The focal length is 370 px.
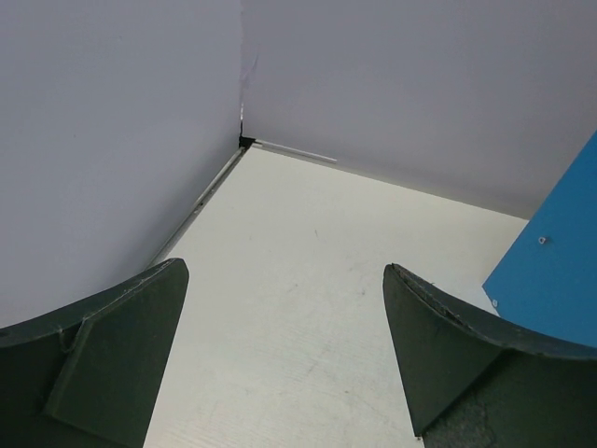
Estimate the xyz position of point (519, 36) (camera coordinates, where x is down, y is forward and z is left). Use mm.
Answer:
(-283, 536, -329)

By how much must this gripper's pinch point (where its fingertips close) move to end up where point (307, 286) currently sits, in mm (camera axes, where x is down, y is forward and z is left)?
(65, 371, -20)

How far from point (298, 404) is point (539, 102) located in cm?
58.9

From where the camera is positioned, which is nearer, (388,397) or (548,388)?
(548,388)

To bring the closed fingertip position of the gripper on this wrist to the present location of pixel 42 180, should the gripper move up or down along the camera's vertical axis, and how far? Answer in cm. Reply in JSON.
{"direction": "up", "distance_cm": 6.3}

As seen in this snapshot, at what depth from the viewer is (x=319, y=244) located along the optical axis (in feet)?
1.911

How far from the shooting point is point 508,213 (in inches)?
28.86

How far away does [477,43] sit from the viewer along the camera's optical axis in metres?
0.556

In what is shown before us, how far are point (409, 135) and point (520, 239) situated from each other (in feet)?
0.977

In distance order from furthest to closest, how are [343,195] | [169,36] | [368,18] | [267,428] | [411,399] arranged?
[343,195], [368,18], [169,36], [267,428], [411,399]

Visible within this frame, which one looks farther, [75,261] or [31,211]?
[75,261]

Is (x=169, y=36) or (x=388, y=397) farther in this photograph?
(x=169, y=36)

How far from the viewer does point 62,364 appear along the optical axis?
72 millimetres

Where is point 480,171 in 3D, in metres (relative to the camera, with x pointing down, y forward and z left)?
(-0.109, 0.697, -0.353)

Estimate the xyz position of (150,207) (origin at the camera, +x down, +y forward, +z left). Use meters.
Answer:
(-0.031, 0.556, 0.222)

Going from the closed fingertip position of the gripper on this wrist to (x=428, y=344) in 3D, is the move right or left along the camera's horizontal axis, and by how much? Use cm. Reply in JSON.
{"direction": "right", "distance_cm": 4.1}

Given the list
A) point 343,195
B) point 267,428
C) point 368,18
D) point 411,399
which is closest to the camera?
point 411,399

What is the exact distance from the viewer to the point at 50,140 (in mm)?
346

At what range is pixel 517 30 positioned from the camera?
0.531 meters

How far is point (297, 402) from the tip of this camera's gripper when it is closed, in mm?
310

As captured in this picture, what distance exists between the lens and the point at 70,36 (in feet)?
1.088

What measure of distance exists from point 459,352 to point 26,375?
85 millimetres

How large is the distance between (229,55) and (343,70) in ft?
0.671

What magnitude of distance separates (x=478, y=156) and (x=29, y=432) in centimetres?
74.4

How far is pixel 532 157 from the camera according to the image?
0.653 m

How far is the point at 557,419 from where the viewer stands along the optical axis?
5.6 cm

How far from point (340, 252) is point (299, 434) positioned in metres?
0.270
